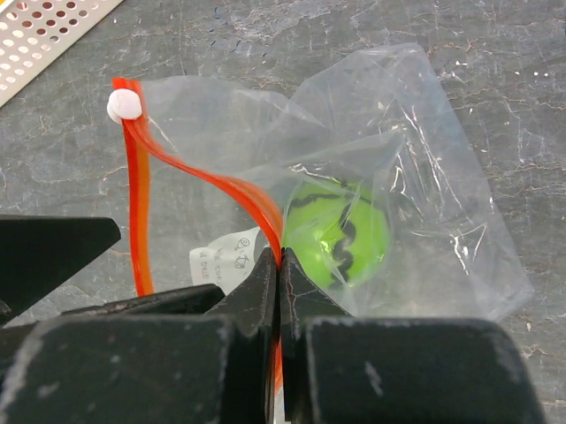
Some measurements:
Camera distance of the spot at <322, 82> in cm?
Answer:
roughly 32.3 cm
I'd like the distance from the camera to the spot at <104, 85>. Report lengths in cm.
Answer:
roughly 38.5 cm
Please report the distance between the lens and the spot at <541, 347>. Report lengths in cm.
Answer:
roughly 27.6 cm
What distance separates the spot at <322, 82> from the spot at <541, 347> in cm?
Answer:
roughly 29.2 cm
